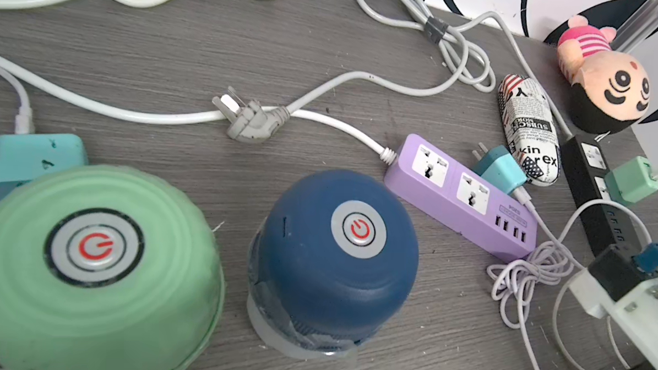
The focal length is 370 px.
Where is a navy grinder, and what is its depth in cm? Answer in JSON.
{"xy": [333, 261], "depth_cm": 16.7}
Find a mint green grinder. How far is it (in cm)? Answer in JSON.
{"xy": [87, 285], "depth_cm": 12.6}
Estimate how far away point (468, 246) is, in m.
0.367
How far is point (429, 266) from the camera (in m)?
0.336
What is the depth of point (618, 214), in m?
0.459
